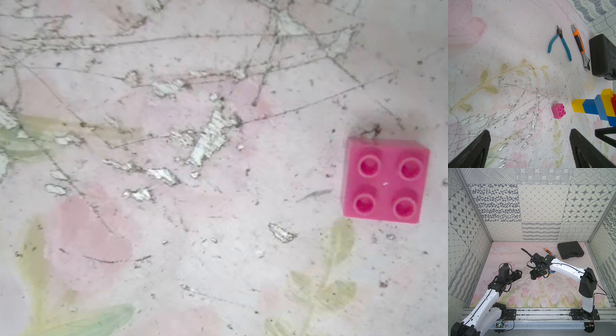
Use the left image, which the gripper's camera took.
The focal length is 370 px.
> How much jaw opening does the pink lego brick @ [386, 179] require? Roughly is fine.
3 cm
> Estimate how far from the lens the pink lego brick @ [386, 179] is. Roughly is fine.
16 cm
